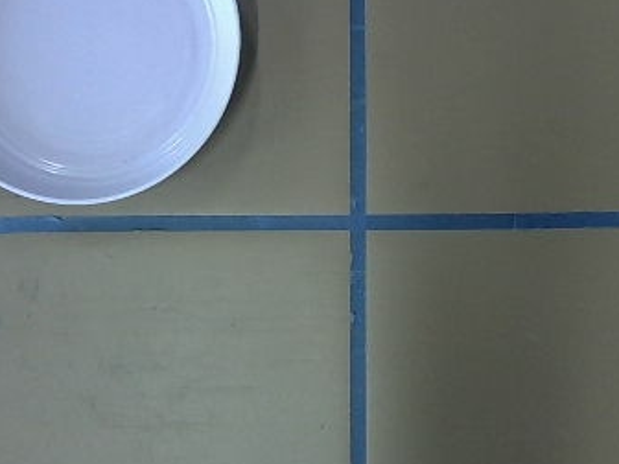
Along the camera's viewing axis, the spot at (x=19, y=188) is 20.6 in out.
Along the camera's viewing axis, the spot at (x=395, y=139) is 20.8 in out.
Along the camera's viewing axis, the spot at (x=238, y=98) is 21.1 in out.
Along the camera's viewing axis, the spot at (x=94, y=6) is 21.1 in out.
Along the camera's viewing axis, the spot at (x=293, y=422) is 21.4 in out.
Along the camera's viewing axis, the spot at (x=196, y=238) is 21.3 in out.
